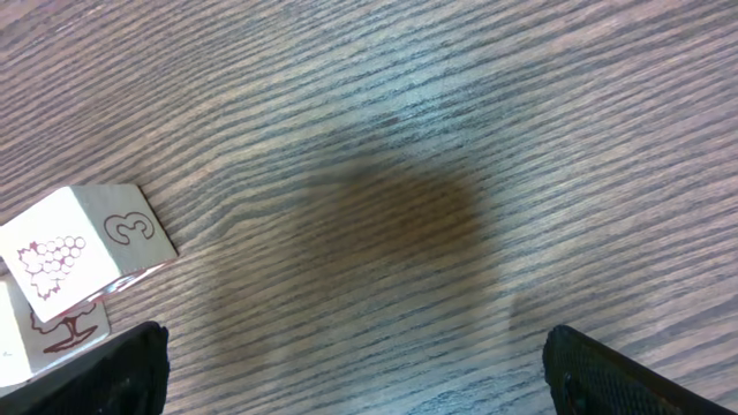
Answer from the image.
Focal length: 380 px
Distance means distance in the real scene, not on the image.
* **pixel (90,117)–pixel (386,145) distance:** 10.9 centimeters
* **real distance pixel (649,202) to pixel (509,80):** 5.9 centimeters
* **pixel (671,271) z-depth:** 11.9 centimeters
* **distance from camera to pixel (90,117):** 13.5 centimeters
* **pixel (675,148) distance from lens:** 11.6 centimeters
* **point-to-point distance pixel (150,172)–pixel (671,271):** 18.0 centimeters
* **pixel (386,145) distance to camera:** 12.5 centimeters
